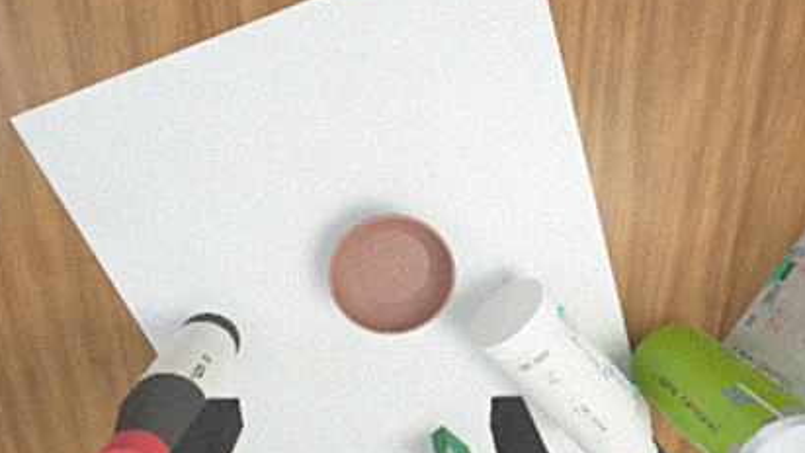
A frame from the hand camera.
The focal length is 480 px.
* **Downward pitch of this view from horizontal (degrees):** 75°
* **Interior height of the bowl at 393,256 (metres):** 0.02 metres
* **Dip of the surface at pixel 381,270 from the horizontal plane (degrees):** 0°
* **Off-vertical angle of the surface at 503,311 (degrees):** 0°
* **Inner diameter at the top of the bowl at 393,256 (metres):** 0.08 metres
